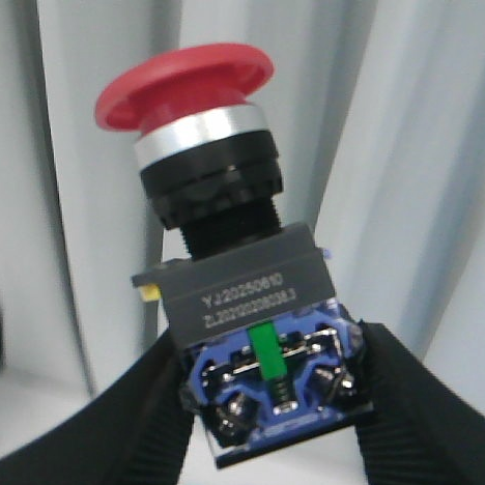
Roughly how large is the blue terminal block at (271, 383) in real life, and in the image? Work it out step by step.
Real span ≈ 3.4 cm
Edges: (194, 410), (362, 353)
Apparent span = √((362 - 194)² + (410 - 353)²) = 177 px
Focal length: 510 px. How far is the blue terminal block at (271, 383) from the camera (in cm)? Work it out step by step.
Distance = focal length × real span / apparent span = 510 × 3.4 / 177 = 9.8 cm
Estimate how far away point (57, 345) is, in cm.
55.9
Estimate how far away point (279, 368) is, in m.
0.094
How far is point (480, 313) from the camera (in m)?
0.385
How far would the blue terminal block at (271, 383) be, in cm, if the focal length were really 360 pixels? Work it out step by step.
Distance = focal length × real span / apparent span = 360 × 3.4 / 177 = 6.9 cm
